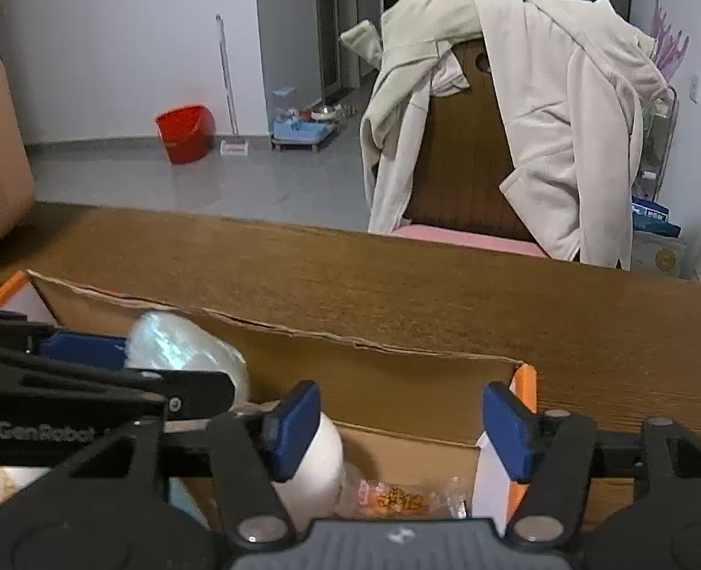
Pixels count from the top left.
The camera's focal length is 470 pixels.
pixel [565, 141] camera range	70.5cm
3D distance between pixel [688, 11] and pixel [318, 37]	247.5cm
pixel [295, 372] depth from viewpoint	22.7cm
pixel [645, 326] depth value	28.7cm
line length pixel [305, 83] to pixel [295, 372]	307.0cm
spatial distance pixel [565, 141] to pixel [353, 460]	68.4cm
depth at pixel [688, 11]	110.4cm
pixel [305, 83] range from camera	294.9cm
